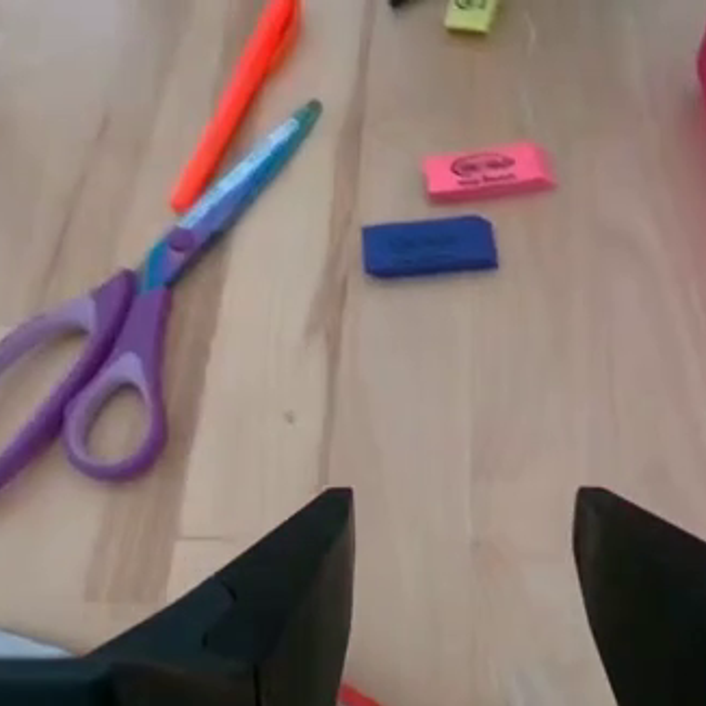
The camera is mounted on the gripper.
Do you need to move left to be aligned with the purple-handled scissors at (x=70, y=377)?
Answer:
Yes.
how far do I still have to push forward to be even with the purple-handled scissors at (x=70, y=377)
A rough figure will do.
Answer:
The purple-handled scissors at (x=70, y=377): 13 cm.
